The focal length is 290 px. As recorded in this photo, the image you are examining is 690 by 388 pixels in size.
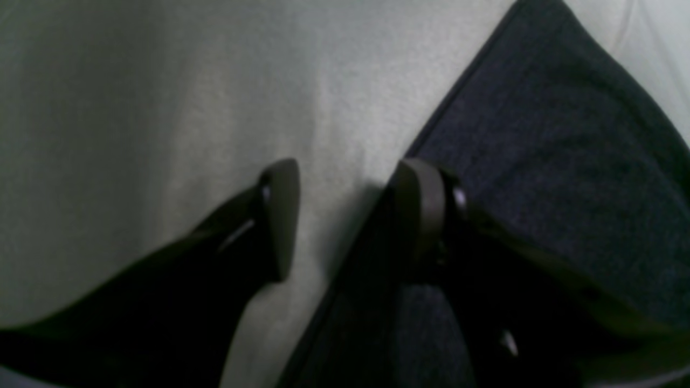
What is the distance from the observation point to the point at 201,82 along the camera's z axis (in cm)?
11.3

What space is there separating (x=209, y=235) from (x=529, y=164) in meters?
0.144

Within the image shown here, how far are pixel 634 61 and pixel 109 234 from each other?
10.62 inches

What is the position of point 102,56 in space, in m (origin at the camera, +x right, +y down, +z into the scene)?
(-0.092, -0.052, 0.107)

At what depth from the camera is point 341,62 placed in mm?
127

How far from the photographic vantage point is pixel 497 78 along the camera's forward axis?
5.75 inches

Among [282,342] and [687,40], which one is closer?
[282,342]

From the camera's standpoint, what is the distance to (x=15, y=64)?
0.332ft

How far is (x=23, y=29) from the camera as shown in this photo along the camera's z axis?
0.337ft

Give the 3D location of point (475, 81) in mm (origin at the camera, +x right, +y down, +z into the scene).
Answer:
(61, -57, 143)

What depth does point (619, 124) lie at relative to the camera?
157 mm

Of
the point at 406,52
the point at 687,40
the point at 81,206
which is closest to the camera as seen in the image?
the point at 81,206

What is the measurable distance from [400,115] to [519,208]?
72 mm

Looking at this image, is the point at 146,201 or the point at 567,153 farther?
the point at 567,153

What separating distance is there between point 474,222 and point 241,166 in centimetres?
8.5

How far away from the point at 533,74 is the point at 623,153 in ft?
0.215

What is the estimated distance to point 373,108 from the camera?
0.419 feet

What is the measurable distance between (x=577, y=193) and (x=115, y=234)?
0.659 ft

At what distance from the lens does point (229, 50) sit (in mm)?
117

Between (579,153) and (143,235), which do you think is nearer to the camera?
(143,235)

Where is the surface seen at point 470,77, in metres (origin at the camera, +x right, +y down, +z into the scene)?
(0.058, -0.058, 0.142)

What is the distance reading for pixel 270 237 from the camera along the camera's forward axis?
0.086 metres

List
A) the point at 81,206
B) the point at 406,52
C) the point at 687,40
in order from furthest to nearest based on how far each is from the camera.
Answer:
the point at 687,40 > the point at 406,52 > the point at 81,206
